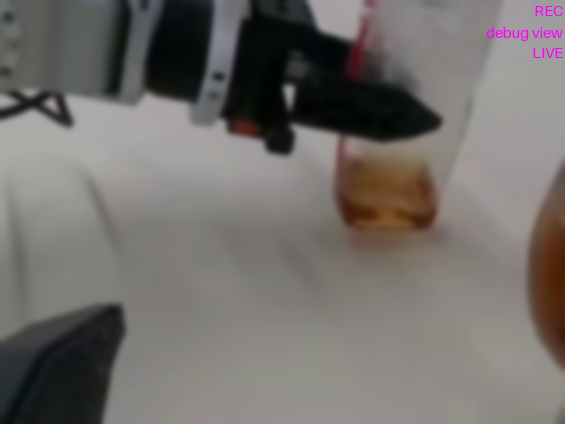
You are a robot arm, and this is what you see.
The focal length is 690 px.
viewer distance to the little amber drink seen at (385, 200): 388 millimetres
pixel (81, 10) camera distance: 295 millimetres
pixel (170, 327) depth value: 326 millimetres
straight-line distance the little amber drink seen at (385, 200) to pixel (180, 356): 149 millimetres
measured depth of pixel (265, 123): 347 millimetres
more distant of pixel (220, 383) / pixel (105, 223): Pixel (105, 223)
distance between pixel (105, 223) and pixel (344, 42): 166 millimetres
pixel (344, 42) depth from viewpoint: 342 millimetres
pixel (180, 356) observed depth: 310 millimetres
